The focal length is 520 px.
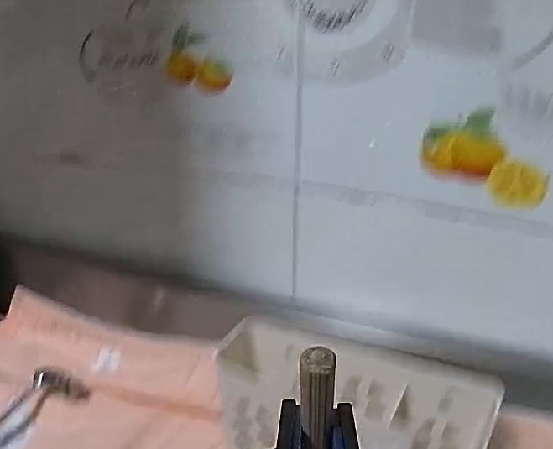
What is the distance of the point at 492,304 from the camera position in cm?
39.2

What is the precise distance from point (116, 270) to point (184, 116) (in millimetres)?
185

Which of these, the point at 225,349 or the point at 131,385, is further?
the point at 131,385

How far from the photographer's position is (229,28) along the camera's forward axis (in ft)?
1.323

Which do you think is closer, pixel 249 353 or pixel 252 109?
pixel 249 353

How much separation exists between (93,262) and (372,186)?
31.8 centimetres

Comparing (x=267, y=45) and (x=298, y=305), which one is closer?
(x=267, y=45)

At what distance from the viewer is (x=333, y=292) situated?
0.452 metres

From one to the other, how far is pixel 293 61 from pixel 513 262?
0.232 metres

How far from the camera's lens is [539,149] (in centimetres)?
33.7

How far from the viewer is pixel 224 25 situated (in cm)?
40.4

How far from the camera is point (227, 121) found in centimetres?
43.6

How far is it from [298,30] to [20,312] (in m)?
0.471

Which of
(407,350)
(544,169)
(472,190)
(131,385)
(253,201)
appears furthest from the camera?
(131,385)

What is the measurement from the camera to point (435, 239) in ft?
1.301

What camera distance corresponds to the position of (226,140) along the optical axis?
1.453 feet

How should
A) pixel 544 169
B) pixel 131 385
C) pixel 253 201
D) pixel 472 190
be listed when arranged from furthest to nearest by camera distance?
pixel 131 385
pixel 253 201
pixel 472 190
pixel 544 169

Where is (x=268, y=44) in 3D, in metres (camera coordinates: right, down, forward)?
(-0.007, -0.144, 0.396)

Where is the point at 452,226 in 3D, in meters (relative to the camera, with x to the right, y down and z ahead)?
(0.136, -0.001, 0.386)

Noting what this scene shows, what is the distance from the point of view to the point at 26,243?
0.586 meters

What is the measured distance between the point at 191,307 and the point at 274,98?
0.697 ft

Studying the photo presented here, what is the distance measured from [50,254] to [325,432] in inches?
20.99

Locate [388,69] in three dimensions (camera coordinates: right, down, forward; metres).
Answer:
(0.080, -0.116, 0.365)
